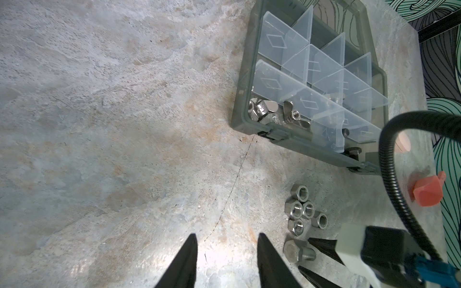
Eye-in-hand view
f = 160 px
Prompt: From which side should air be blown at the nuts at pixel (x=306, y=212) to move it toward the photo's middle, left or right?
Response: right

Prompt: Suppose the picture is shown in a mirror. Does the nuts at pixel (x=306, y=212) then appear on the left?
Response: yes

